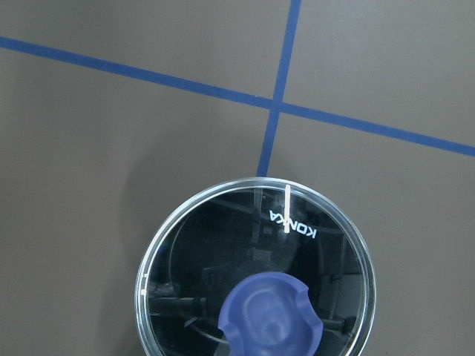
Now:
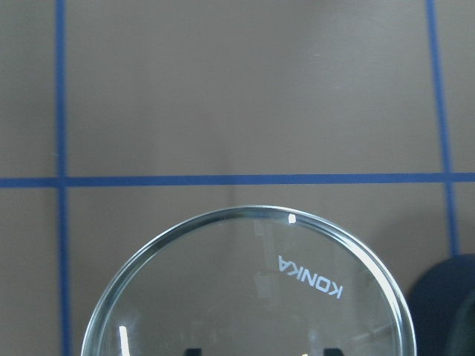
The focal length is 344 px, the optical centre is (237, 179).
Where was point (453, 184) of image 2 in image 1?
[278, 114]
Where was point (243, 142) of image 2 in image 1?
[57, 10]
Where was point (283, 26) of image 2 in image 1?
out of view
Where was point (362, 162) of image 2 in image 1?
[185, 65]
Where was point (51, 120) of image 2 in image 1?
out of view
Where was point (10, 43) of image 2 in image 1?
out of view
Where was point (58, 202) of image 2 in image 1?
out of view
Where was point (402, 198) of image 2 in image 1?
[219, 115]
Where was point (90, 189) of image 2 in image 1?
out of view
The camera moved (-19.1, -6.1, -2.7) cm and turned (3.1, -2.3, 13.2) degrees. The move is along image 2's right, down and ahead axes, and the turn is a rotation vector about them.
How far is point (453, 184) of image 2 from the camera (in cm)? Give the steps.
In image 1: (278, 114)
Lens distortion: small
With the camera's turn undone = (278, 114) rotated by (-3.1, 2.3, -13.2) degrees = (278, 124)
Parallax in x = 278 - 453 = -175 px
Pixels from centre = 278 - 237 = 41 px
Depth = (focal length * move right - pixels from centre * move ahead) / parallax = (344 * (-19.1) - 41 * (-2.7)) / (-175) = (-6570.4 - (-110.7)) / (-175) = -6459.7 / (-175) = 36.9 cm
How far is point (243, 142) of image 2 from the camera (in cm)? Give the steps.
In image 1: (57, 10)
Lens distortion: small
With the camera's turn undone = (57, 10) rotated by (-3.1, 2.3, -13.2) degrees = (48, 77)
Parallax in x = 48 - 243 = -195 px
Pixels from centre = 48 - 237 = -189 px
Depth = (focal length * move right - pixels from centre * move ahead) / parallax = (344 * (-19.1) - (-189) * (-2.7)) / (-195) = (-6570.4 - 510.3) / (-195) = -7080.7 / (-195) = 36.3 cm
